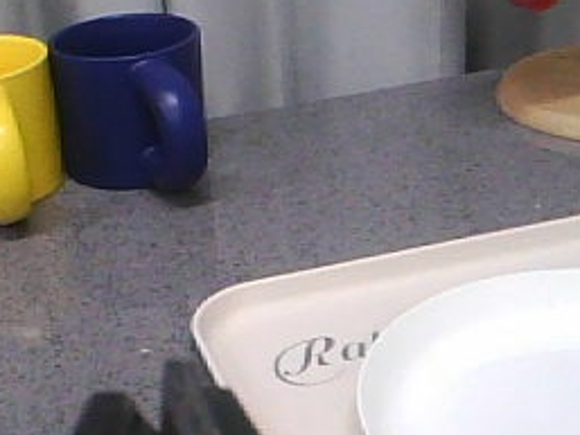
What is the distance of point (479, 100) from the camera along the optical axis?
2.389 feet

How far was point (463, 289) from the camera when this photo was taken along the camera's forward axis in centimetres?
47.8

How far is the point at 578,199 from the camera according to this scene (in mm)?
594

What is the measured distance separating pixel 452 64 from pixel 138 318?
346 millimetres

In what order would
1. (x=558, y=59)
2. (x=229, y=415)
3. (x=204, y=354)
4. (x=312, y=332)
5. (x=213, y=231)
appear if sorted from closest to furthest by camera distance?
(x=229, y=415)
(x=204, y=354)
(x=312, y=332)
(x=213, y=231)
(x=558, y=59)

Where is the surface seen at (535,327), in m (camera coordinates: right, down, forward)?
(0.101, 0.046, 0.477)

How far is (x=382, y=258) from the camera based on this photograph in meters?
0.520

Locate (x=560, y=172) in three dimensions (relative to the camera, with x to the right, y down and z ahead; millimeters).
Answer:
(145, -25, 625)

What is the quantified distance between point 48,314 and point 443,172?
242 millimetres

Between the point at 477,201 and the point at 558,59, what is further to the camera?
the point at 558,59

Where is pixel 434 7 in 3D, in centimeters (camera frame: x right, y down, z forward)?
(9.3, -13.7, 74.0)

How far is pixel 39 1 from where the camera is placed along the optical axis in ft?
2.243

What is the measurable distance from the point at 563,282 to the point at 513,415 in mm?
78

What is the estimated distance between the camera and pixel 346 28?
28.94 inches

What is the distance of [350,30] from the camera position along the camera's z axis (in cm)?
73.6

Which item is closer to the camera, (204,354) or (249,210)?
(204,354)

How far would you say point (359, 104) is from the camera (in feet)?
2.411

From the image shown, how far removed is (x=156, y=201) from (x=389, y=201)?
128 millimetres

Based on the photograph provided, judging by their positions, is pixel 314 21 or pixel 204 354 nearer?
pixel 204 354

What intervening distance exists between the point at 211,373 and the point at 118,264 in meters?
0.124

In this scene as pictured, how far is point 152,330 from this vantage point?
1.637 feet

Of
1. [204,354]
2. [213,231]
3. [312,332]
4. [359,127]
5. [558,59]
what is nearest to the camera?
[204,354]
